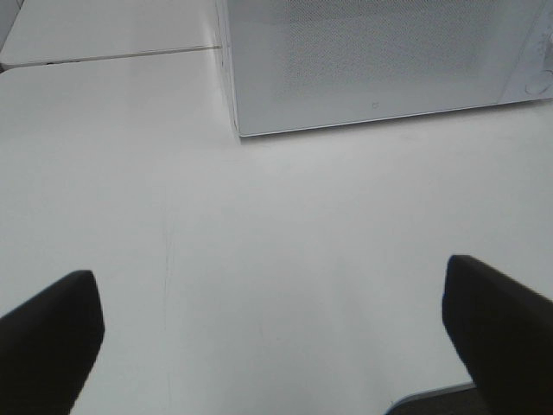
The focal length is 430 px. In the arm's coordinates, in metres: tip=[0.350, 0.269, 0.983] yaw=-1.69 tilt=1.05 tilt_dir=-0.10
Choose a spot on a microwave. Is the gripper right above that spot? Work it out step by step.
Microwave: at (308, 64)
Where the gripper would land: below the image
Offset right in the image ~ 0.036 m
Offset up in the image ~ 0.342 m
Image right, in the arm's axes = (cos(yaw), sin(yaw)) = (cos(-1.69), sin(-1.69)) = (-0.119, -0.993)
Image up, in the arm's axes = (-sin(yaw), cos(yaw)) = (0.993, -0.119)
Move = offset right * image right + offset up * image up = 0.036 * (-0.119, -0.993) + 0.342 * (0.993, -0.119) = (0.335, -0.076) m
New position = tip + move = (0.350, 0.269) + (0.335, -0.076) = (0.685, 0.193) m
Distance to move = sqrt(0.335**2 + (-0.076)**2) = 0.344 m
Lined up (within 0.02 m)? 0.344 >= 0.02, so no
